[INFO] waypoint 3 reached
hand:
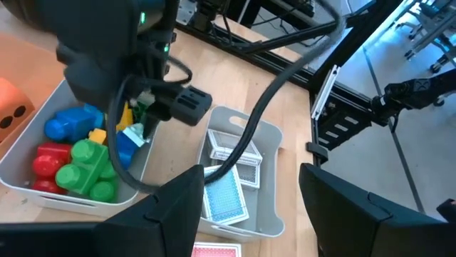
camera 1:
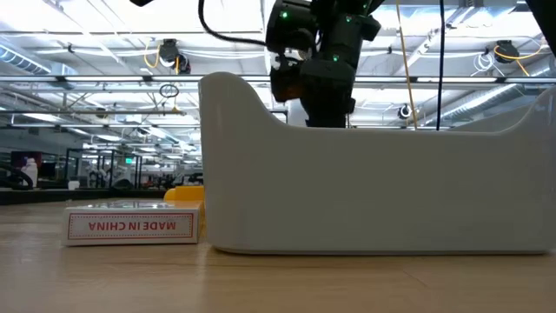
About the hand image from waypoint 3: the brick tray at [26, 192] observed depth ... 23 cm
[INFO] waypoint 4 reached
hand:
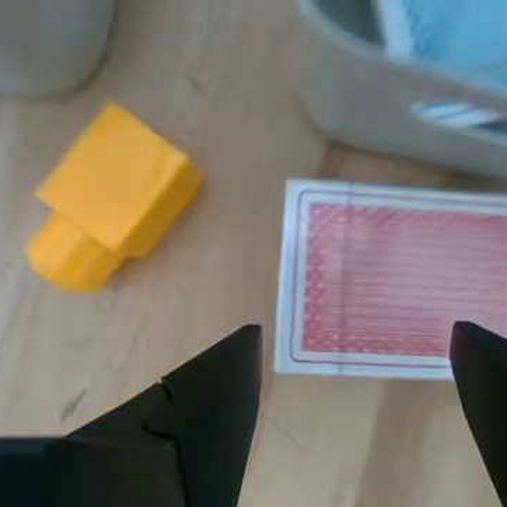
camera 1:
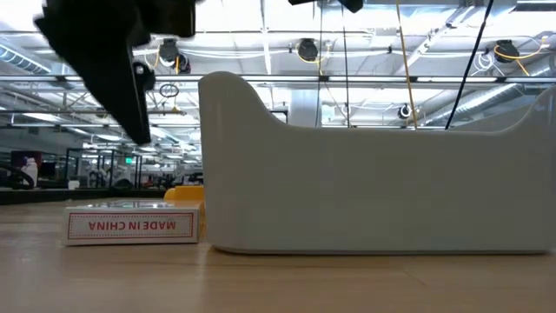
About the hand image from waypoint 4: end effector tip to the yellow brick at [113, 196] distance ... 9 cm
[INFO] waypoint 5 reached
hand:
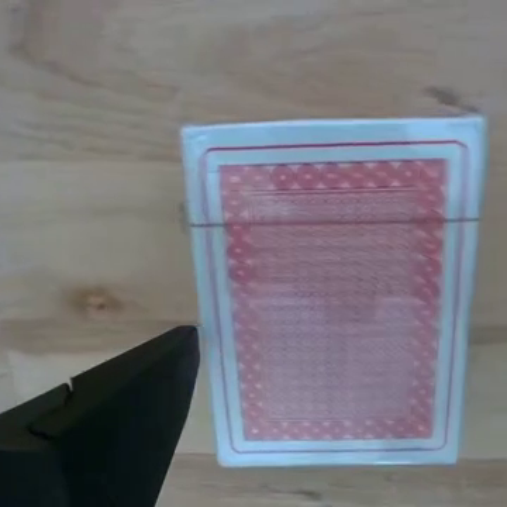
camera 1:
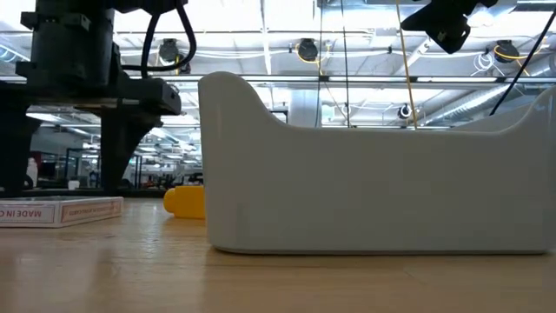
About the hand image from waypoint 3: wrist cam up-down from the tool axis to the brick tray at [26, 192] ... down 8 cm
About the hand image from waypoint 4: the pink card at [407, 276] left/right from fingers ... right 2 cm
